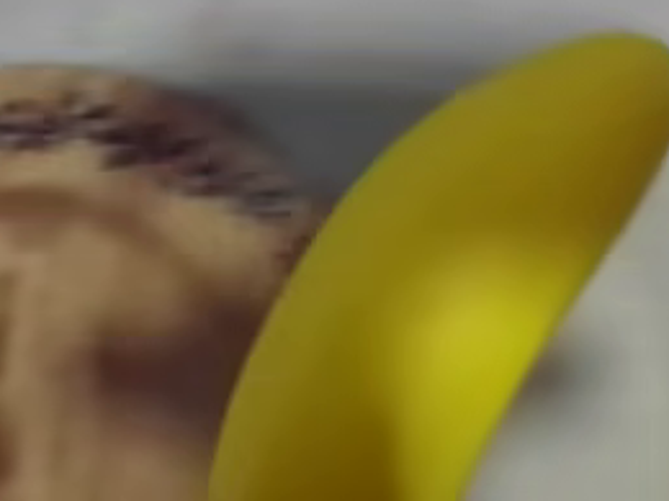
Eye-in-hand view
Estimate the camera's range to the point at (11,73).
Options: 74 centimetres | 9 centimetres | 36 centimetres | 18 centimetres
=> 36 centimetres
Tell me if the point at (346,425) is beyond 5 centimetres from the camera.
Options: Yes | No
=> Yes
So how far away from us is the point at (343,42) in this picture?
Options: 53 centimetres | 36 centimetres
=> 36 centimetres
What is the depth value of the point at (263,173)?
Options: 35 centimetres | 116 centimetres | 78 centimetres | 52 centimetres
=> 35 centimetres
